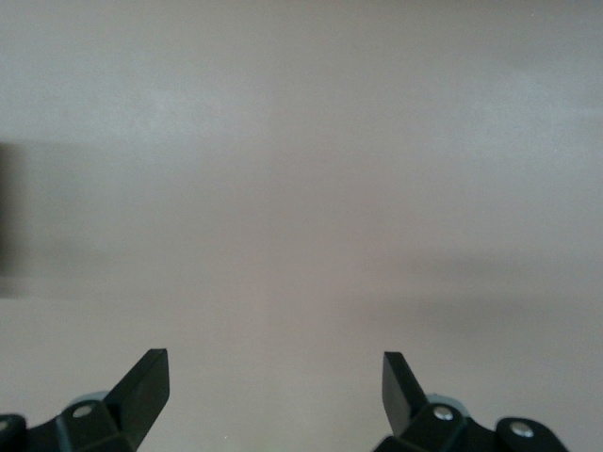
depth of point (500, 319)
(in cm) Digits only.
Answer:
57.7
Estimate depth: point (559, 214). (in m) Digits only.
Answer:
0.549
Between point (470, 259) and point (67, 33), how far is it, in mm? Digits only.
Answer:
694
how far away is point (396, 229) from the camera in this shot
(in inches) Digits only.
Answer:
22.1
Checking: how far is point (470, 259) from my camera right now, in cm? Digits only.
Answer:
56.4
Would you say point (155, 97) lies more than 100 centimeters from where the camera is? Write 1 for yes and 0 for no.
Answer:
0
